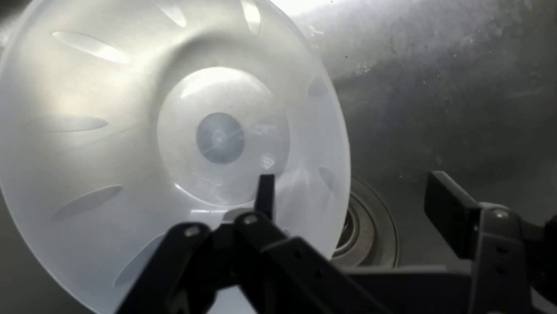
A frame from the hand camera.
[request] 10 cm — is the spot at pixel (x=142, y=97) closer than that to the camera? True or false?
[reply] false
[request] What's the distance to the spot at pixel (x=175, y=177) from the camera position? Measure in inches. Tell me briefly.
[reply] Relative to the camera, the spot at pixel (x=175, y=177) sits at a depth of 9.1 in.
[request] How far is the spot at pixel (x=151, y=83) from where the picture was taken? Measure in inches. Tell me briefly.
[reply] The spot at pixel (x=151, y=83) sits 8.4 in from the camera.
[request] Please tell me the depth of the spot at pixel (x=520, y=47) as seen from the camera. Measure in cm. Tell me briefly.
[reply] The camera sees the spot at pixel (x=520, y=47) at a depth of 19.5 cm.
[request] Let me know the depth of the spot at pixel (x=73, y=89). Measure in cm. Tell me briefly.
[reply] In this image, the depth of the spot at pixel (x=73, y=89) is roughly 18.7 cm.
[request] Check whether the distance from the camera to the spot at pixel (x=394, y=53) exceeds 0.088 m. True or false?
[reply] true
